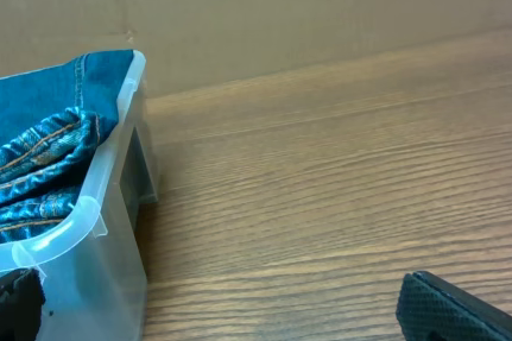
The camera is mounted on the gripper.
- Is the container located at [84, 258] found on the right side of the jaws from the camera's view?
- No.
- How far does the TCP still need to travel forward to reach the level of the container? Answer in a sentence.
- It's 8.7 cm.
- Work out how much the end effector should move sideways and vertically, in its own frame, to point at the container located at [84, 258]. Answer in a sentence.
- Move the gripper 7.1 cm left and 6.4 cm down.
